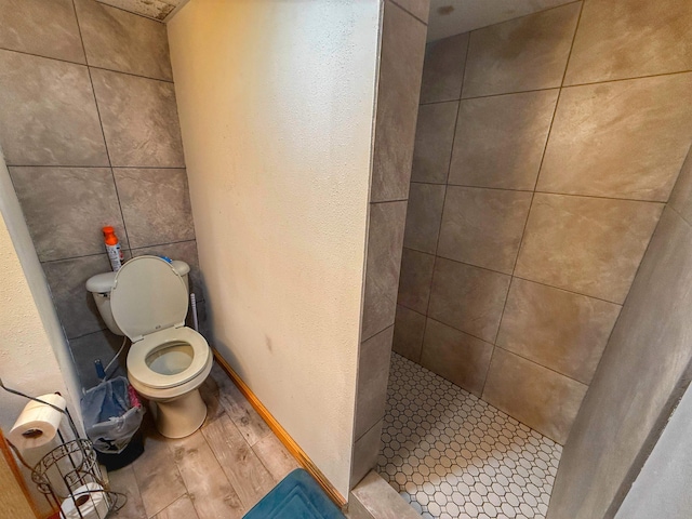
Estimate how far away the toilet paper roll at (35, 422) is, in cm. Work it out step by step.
Opposite edges: (57, 393), (22, 450)
True size ≈ 19.7 cm
Apparent size = √((57 − 22)² + (450 − 393)²) = 67 px
Focal length ≈ 280 px
Distance from the camera = focal length × true size / apparent size = 280 × 19.7 / 67 = 82.3 cm
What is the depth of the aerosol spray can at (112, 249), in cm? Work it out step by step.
Opposite edges: (106, 225), (118, 270)
True size ≈ 24.3 cm
Apparent size = √((118 − 106)² + (270 − 225)²) = 47 px
Distance from the camera = focal length × true size / apparent size = 280 × 24.3 / 47 = 144.8 cm
